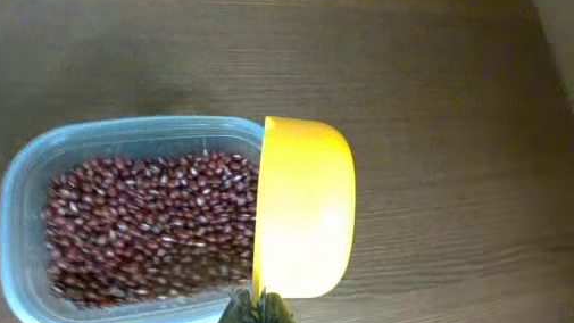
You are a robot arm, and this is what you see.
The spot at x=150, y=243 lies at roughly 22.1 cm from the camera.
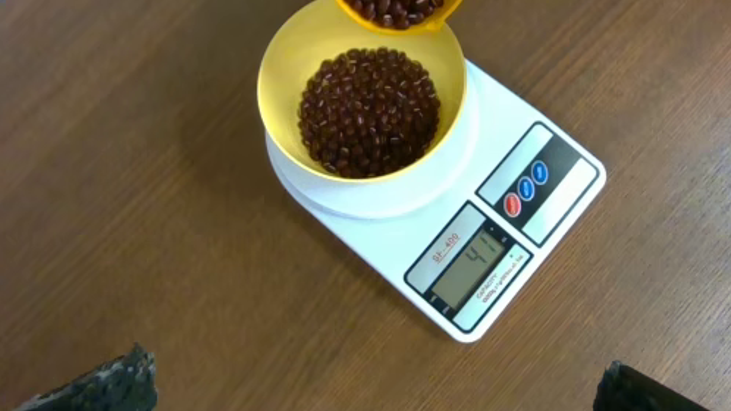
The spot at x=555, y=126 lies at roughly 31.8 cm from the camera.
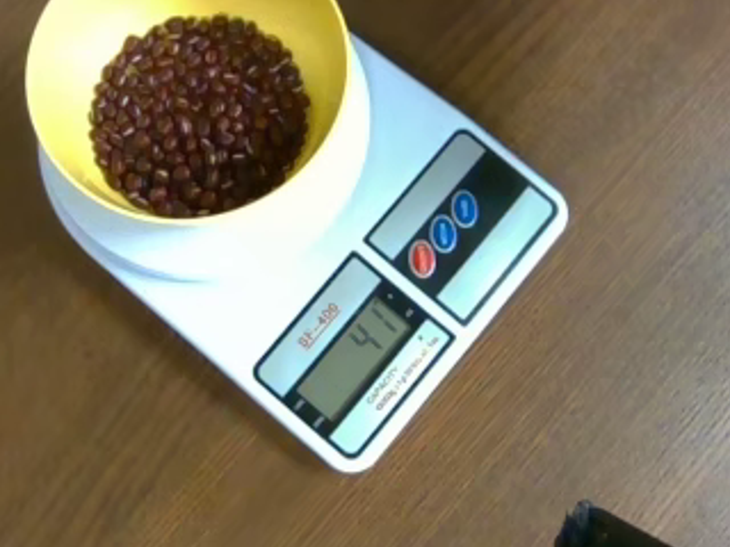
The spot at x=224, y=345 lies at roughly 30.2 cm from the camera.
